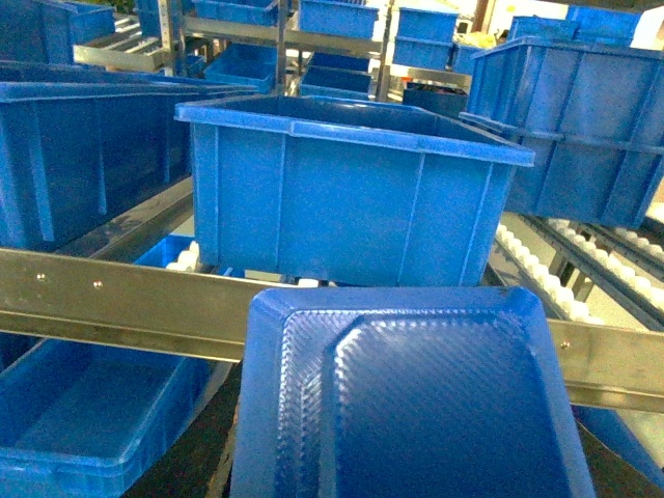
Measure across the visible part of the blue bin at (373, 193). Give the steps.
Actual span ≈ 30.8 cm
Endpoints: (194, 177), (502, 206)
Span in pixels = sqrt((502 - 194)^2 + (206 - 177)^2) = 309 px
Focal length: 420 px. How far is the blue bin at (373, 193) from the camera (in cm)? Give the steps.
Distance = focal length * actual span / span in pixels = 420 * 30.8 / 309 = 41.9 cm
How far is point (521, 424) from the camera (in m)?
0.062
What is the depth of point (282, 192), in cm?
41.9
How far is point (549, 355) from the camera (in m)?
0.067
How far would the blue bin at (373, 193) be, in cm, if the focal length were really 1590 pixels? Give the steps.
Distance = focal length * actual span / span in pixels = 1590 * 30.8 / 309 = 158.5 cm
